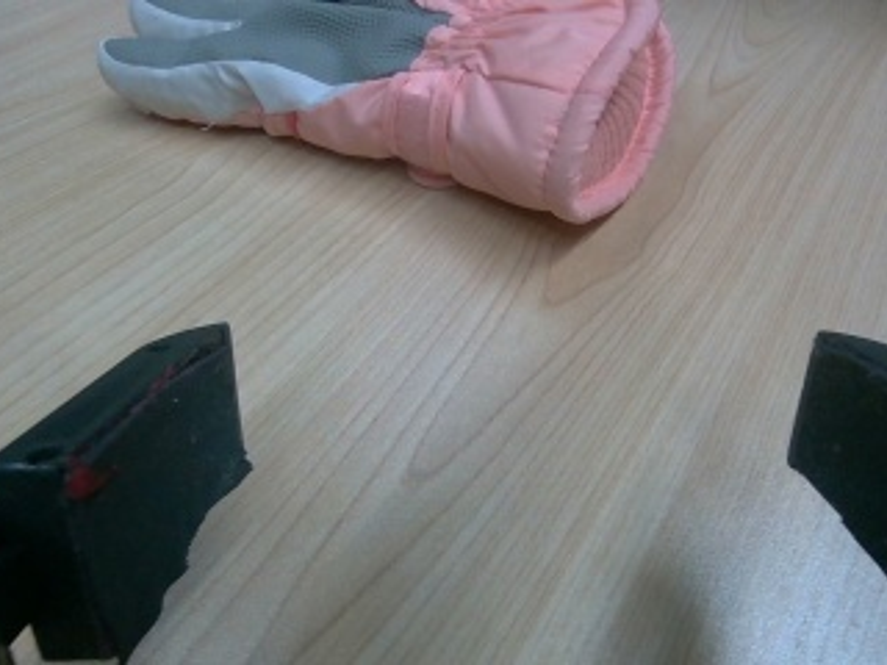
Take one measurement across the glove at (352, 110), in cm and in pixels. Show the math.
Real size: about 17.6 cm
Edges: (151, 110), (666, 110)
Size in pixels = 666 - 151 = 515 px
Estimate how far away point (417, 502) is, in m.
0.12
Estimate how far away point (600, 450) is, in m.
0.13
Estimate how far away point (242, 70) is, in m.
0.19
